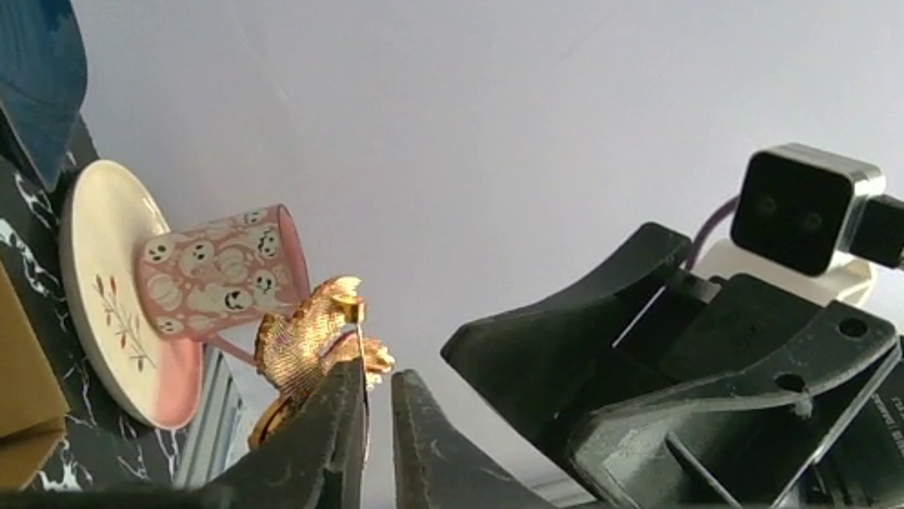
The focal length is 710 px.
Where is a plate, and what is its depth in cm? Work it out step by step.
Position in the image: (153, 373)
Edge pixels: (91, 166), (163, 427)
Span in the image = sqrt((163 - 91)**2 + (427 - 166)**2) = 271 px
Real span ~ 19.7 cm
Distance = focal length * real span / span in the image = 710 * 19.7 / 271 = 51.6 cm
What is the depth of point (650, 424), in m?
0.19
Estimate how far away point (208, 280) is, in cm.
53.5
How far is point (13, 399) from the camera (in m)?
0.29
